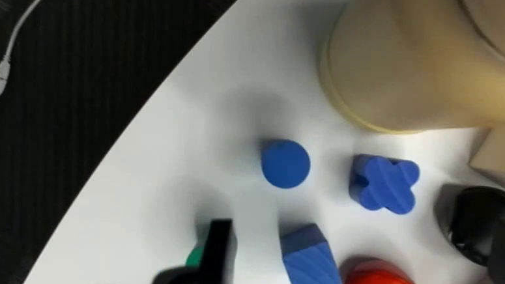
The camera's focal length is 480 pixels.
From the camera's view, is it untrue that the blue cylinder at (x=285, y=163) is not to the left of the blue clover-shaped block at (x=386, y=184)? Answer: Yes
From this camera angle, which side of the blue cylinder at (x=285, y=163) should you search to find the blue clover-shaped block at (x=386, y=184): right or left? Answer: Right
